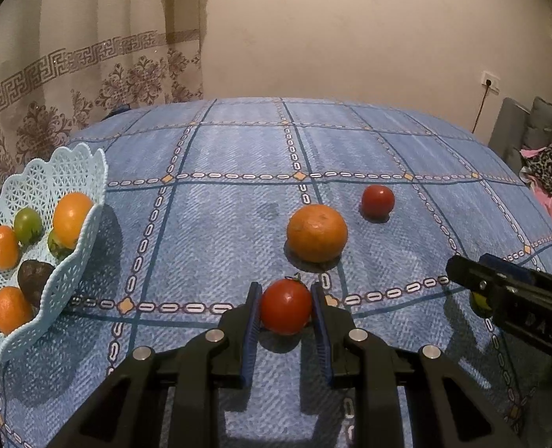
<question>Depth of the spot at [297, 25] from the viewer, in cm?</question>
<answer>Around 76 centimeters</answer>
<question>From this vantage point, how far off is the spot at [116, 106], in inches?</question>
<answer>Around 17 inches</answer>
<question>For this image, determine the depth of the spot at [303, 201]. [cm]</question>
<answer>Around 20 centimeters</answer>
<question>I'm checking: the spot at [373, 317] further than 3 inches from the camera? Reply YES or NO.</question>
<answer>YES</answer>
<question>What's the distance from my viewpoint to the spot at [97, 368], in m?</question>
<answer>Around 0.09 meters</answer>
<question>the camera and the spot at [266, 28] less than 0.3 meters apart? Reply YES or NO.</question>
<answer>NO</answer>
